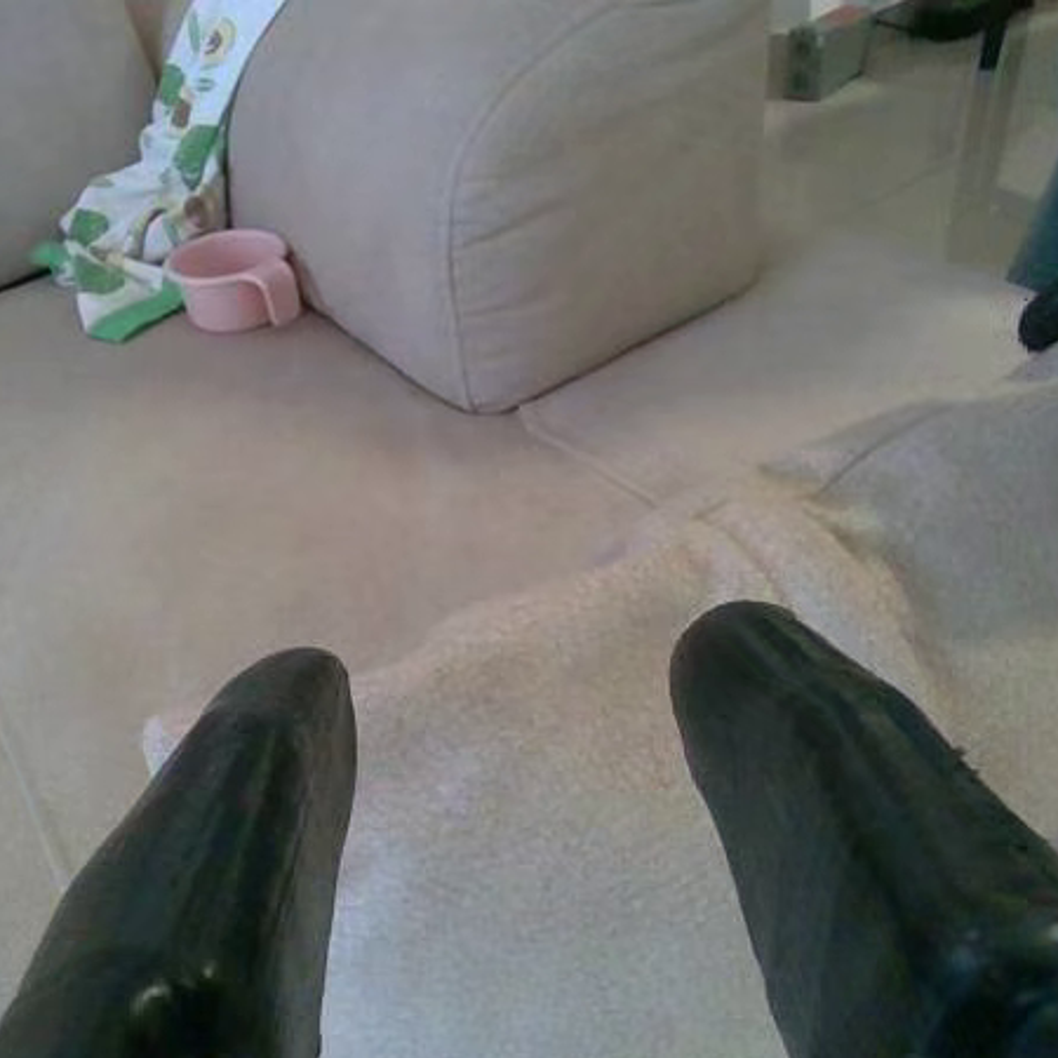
[request] Width across the pink cup, please. I need it in cm.
[reply] The real-world width of the pink cup is close to 6.7 centimeters.
[request] What's the distance from my viewpoint to the pink cup (cm)?
[reply] The pink cup has a depth from the camera of 56.4 centimeters.
